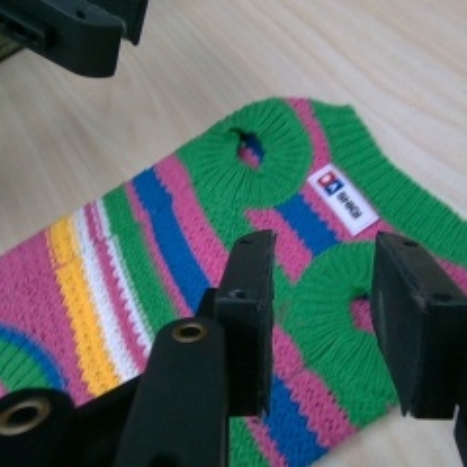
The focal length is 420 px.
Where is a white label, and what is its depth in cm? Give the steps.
Pixel: (343, 199)
Edge pixels: (332, 208), (355, 187)
Size in the image = √((355 − 332)² + (208 − 187)²) = 31 px
Real size ≈ 1.5 cm
Depth = focal length × real size / size in the image = 420 × 1.5 / 31 = 20.3 cm
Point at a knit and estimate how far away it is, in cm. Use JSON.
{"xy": [49, 322], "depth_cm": 20.1}
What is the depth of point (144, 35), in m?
0.29
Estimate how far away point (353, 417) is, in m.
0.16
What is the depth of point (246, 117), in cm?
22.6
